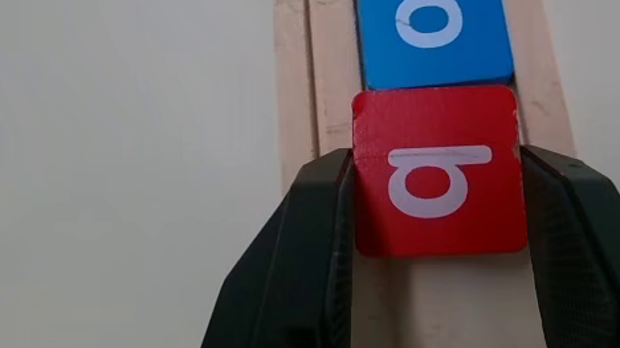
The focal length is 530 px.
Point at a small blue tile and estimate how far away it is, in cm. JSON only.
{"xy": [429, 9], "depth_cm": 12.0}
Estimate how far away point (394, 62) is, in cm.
11.7
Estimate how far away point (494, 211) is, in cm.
9.4
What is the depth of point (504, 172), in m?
0.095
